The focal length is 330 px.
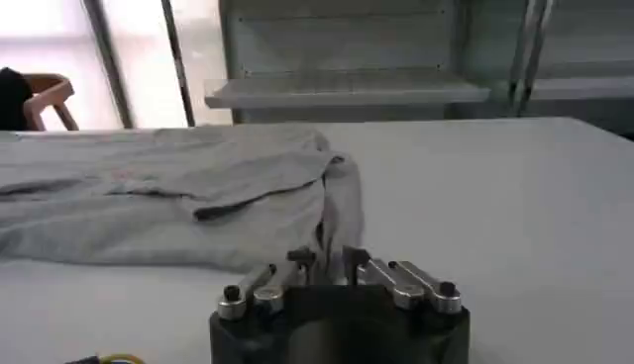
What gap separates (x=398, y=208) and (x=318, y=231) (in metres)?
0.08

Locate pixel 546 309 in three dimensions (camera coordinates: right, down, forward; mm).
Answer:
(135, 73, 195)

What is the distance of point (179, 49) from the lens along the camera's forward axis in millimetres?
911

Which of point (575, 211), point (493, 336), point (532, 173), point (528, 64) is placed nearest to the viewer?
point (493, 336)

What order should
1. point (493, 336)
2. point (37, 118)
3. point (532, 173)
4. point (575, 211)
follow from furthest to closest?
point (37, 118) → point (532, 173) → point (575, 211) → point (493, 336)

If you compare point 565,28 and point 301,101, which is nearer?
point 301,101

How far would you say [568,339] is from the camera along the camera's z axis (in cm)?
17.6

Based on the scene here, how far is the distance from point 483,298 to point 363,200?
0.464 feet

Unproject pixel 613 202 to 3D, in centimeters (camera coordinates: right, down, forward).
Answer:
(26.8, 1.3, 29.7)

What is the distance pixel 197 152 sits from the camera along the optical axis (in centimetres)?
44.4

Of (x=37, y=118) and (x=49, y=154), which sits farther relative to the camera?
(x=37, y=118)

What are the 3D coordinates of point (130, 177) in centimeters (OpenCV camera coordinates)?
(-22.1, -1.2, 37.7)

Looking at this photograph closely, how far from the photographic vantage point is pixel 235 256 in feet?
0.79

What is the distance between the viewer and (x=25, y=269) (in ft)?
0.79

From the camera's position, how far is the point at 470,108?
120.5cm

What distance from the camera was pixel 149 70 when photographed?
1.64 meters

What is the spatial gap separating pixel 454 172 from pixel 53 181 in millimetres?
443

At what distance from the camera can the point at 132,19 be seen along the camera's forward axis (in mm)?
1539

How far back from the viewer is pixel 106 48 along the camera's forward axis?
5.249 ft

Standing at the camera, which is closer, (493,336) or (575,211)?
(493,336)

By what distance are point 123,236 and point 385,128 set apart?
383 mm

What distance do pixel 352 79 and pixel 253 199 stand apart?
0.99 m

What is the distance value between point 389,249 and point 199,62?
1629mm
